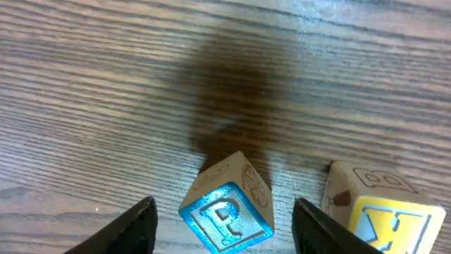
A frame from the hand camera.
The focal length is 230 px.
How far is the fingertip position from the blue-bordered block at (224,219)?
7 mm

